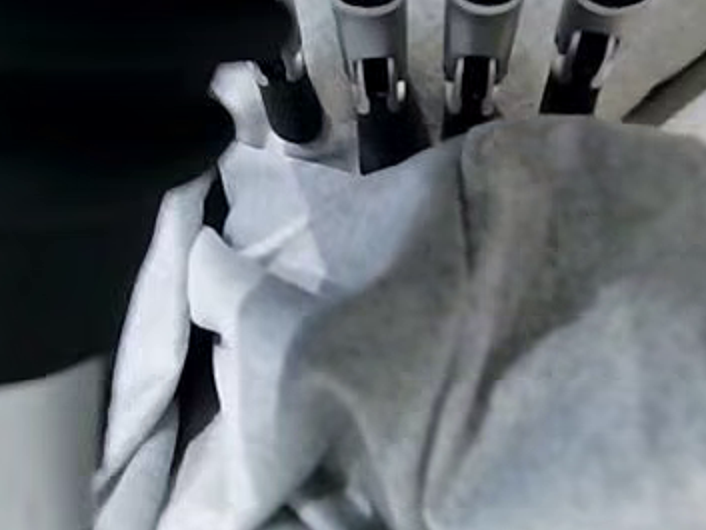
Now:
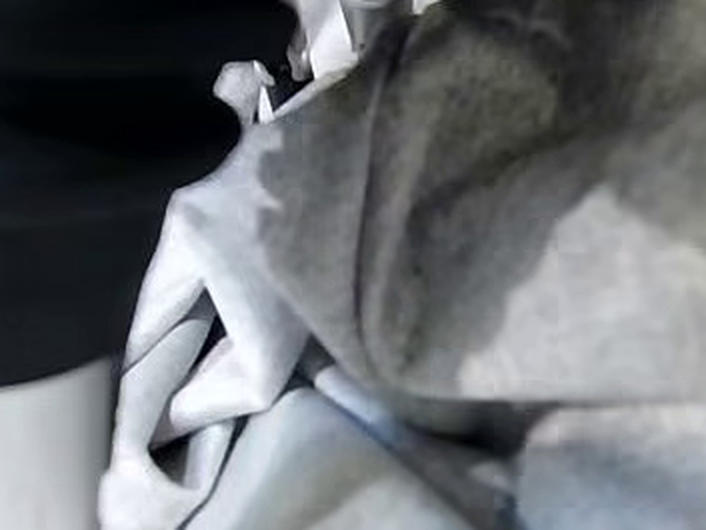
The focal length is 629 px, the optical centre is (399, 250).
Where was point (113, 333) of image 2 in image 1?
on the gripper
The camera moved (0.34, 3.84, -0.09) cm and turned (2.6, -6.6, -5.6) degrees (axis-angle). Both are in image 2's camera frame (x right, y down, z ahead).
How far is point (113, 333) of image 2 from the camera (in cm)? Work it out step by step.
Same point in image 1: it moves with the camera, so can't triangulate
Estimated depth ≈ 6.5 cm
